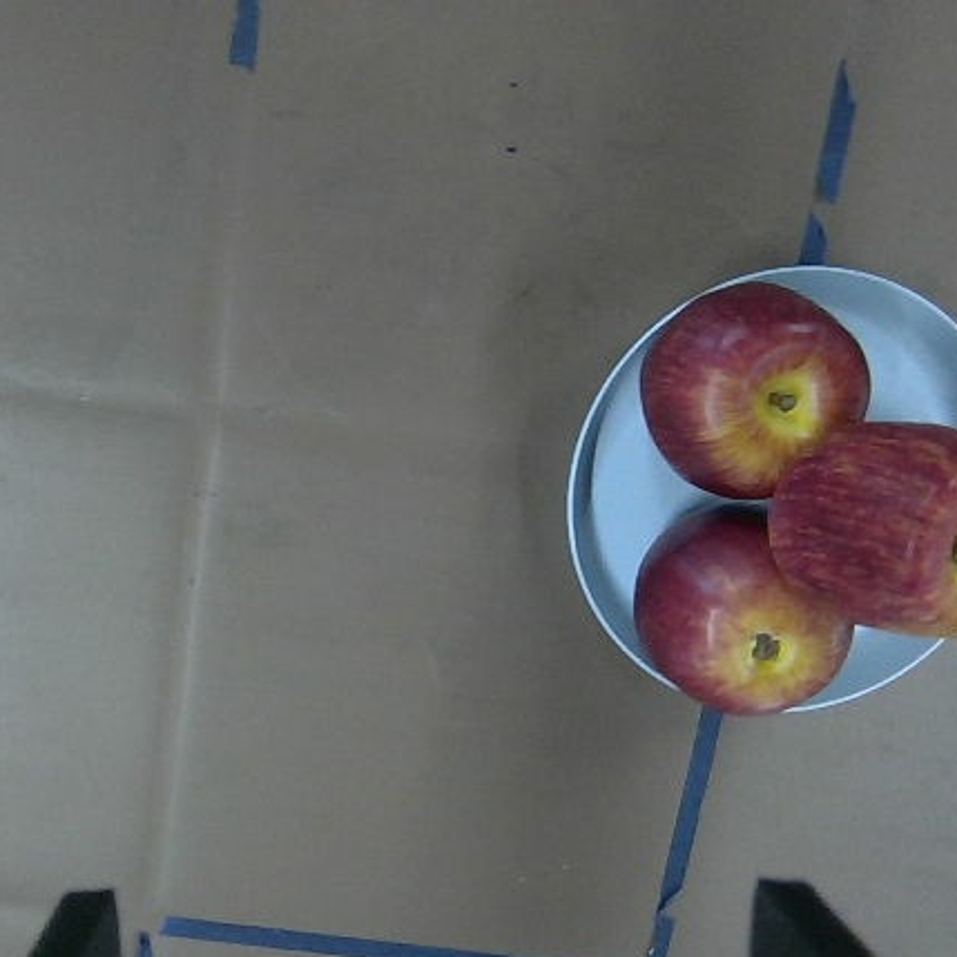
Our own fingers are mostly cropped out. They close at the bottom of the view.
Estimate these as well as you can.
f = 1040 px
In the pointing direction, the distance still to close between the jaws and the apple at (752, 373) is 0.208 m.
In image space, the end effector points at the apple at (752, 373) after moving up.
To reach the apple at (752, 373), the hand has to go right.
